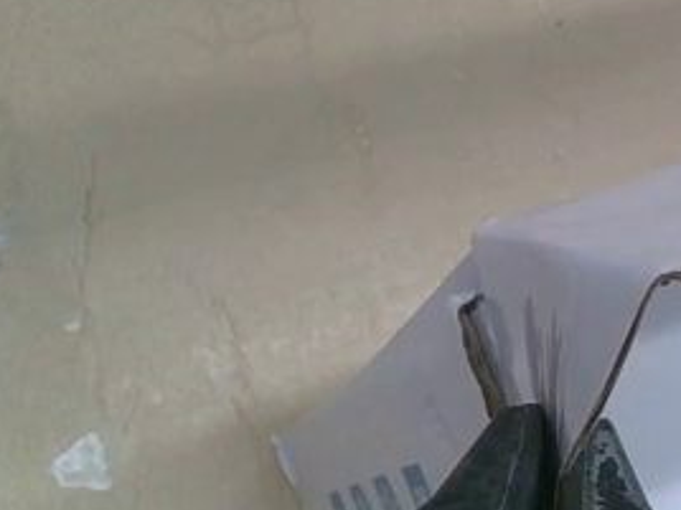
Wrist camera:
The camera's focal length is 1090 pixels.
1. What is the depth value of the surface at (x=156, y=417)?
Depth: 357 mm.
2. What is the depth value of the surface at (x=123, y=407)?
Depth: 356 mm.
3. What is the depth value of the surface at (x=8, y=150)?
Depth: 364 mm.
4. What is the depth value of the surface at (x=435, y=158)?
Depth: 391 mm.
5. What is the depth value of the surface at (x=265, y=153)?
Depth: 379 mm.
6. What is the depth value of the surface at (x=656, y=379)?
Depth: 163 mm.
